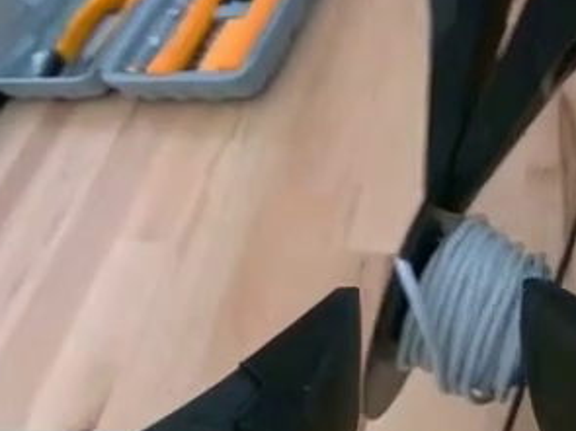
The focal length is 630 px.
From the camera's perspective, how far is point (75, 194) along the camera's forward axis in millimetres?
417

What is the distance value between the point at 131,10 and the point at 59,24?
9.4cm

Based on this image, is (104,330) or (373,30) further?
(373,30)

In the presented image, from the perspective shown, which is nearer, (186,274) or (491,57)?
(491,57)

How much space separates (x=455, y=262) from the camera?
13.7cm

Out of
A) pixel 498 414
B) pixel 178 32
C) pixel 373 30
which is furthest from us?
pixel 178 32

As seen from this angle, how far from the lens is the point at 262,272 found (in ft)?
1.03

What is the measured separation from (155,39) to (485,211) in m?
0.27

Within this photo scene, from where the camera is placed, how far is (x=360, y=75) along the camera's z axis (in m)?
0.36

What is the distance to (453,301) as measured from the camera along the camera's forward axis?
13.4 centimetres

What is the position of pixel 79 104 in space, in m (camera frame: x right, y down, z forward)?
(-0.148, -0.080, 0.479)

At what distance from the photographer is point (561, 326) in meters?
0.08

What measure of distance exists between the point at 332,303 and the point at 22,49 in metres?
0.50

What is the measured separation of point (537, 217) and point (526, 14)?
14.9 cm

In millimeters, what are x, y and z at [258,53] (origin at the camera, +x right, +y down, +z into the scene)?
(-16, -95, 377)

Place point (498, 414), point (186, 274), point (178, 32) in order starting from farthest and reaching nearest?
point (178, 32)
point (186, 274)
point (498, 414)

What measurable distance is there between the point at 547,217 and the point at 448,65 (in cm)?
14.3

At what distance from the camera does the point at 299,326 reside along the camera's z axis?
0.09 m

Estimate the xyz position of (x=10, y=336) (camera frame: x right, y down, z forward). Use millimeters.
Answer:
(-148, 66, 367)

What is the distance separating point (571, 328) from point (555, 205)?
0.20m

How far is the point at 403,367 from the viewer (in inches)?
5.57

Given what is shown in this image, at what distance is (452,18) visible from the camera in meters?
0.14

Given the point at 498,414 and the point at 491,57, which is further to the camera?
the point at 498,414
